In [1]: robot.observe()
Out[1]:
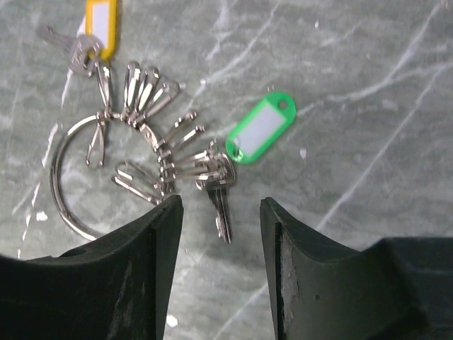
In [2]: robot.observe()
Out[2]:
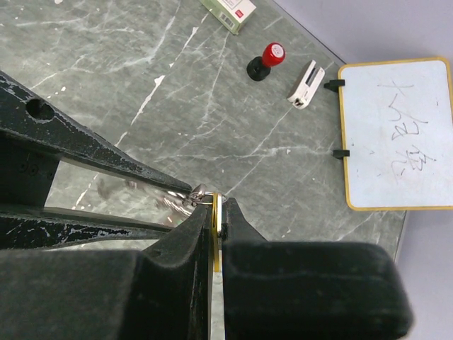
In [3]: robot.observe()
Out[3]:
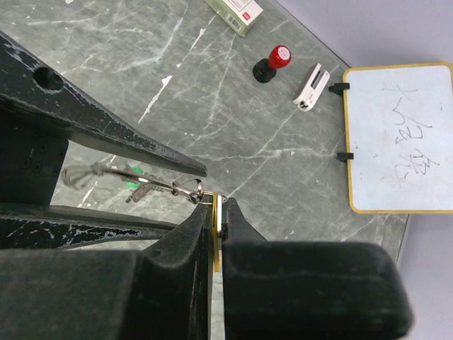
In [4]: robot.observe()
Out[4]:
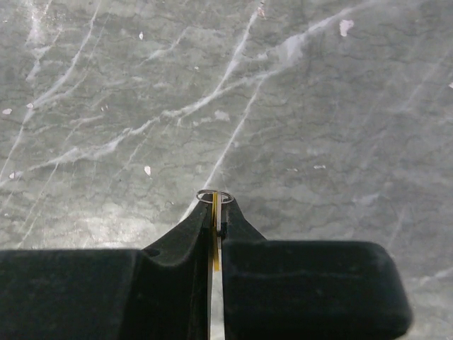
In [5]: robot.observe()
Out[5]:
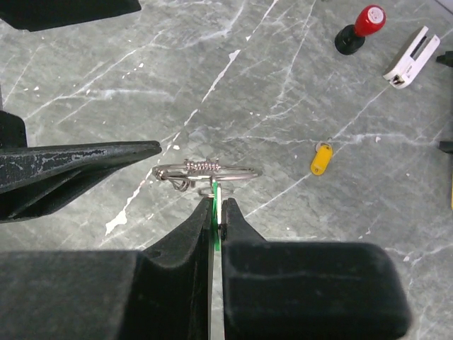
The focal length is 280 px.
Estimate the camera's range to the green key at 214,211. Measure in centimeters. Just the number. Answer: 12.2
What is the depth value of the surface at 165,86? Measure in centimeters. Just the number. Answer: 40.2
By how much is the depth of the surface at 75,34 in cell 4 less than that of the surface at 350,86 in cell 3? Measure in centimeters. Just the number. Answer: 42.2
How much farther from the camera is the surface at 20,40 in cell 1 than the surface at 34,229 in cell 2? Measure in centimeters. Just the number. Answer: 8.6
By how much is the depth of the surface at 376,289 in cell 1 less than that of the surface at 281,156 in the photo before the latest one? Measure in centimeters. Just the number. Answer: 13.0
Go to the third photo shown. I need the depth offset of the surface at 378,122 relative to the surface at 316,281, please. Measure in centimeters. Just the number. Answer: 52.4
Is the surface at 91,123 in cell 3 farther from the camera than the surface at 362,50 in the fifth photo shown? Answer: no
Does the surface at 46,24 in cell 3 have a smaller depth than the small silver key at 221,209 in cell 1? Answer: no
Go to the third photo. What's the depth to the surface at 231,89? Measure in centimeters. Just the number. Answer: 49.8
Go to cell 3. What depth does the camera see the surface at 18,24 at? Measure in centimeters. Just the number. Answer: 37.7
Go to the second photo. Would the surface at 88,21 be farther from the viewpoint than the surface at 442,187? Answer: no
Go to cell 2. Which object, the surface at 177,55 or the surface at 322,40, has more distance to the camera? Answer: surface at 322,40
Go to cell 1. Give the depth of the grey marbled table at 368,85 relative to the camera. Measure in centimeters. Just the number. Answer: 15.6
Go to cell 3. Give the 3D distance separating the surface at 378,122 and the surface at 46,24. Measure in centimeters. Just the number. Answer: 59.2
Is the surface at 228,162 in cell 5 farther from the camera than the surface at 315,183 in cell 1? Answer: yes
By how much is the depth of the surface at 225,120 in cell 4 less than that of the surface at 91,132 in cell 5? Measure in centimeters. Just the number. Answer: 22.1
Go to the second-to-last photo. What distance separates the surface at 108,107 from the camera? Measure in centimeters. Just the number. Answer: 15.8
